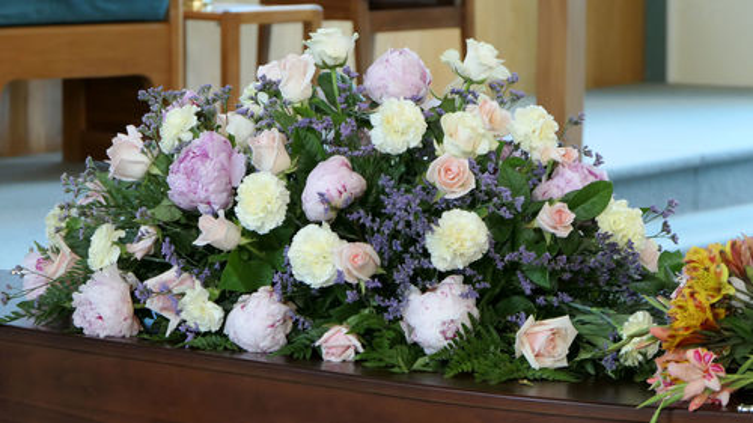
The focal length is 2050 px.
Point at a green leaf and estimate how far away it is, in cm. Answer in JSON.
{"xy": [246, 274], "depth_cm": 241.9}
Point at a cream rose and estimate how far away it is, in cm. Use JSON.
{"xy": [476, 62], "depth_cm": 249.0}
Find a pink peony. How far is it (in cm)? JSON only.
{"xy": [205, 173], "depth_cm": 242.0}
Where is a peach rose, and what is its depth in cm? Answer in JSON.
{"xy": [545, 342], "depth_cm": 228.0}
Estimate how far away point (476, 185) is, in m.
2.40
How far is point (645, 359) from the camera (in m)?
2.26
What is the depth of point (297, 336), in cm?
240.3
